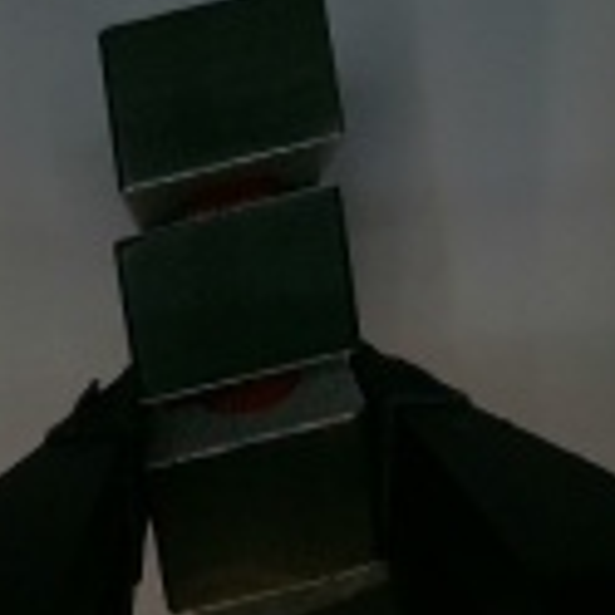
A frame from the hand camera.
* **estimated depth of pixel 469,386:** 0.181 m
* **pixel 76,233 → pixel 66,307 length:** 0.013 m
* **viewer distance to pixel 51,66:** 0.168 m
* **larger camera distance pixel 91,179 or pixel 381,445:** pixel 91,179
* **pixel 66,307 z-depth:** 0.175 m
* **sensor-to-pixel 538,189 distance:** 0.176 m
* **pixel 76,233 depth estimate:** 0.173 m
